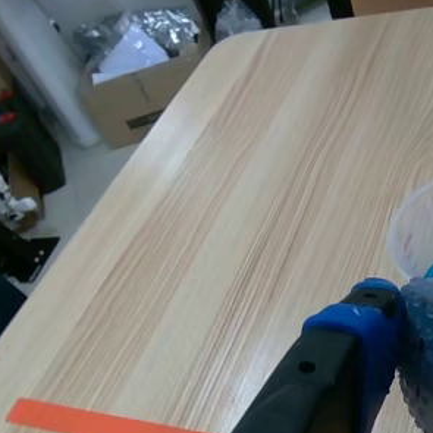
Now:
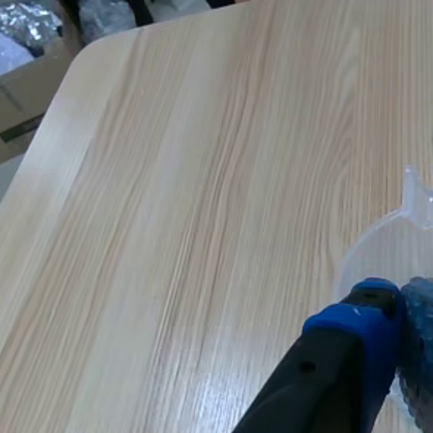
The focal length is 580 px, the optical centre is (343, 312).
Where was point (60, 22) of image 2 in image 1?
[198, 30]
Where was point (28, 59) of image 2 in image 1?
[164, 59]
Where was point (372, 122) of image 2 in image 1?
out of view
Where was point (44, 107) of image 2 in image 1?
[170, 103]
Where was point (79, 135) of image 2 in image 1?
[205, 109]
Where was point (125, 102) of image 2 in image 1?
[247, 86]
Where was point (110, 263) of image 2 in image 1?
[213, 209]
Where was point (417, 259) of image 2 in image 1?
out of view
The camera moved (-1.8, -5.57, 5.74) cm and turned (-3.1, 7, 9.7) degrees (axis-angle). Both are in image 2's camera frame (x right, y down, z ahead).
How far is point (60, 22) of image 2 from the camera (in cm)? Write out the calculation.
In image 1: (198, 30)
Lens distortion: too large to triangulate
Depth by eye ≈ 197.9 cm
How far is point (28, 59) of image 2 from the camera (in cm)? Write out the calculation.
In image 1: (164, 59)
Lens distortion: too large to triangulate
Depth by eye ≈ 189.4 cm
